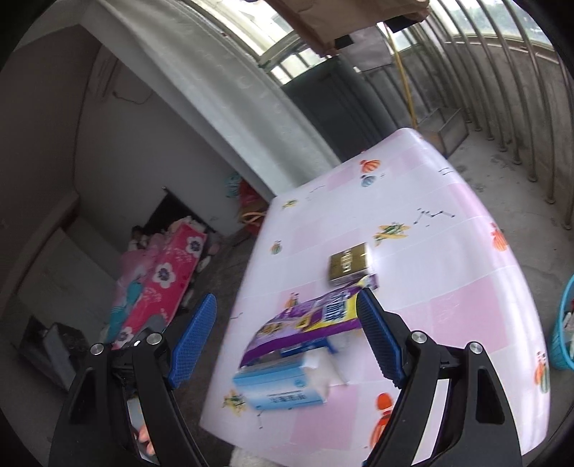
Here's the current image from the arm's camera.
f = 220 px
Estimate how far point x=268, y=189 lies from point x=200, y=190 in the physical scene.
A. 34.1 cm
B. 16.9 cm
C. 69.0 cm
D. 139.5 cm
D

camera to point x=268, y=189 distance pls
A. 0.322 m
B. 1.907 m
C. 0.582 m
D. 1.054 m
D

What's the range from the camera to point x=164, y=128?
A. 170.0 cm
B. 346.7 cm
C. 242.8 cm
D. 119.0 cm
A

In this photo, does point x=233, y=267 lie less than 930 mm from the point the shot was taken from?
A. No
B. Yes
A

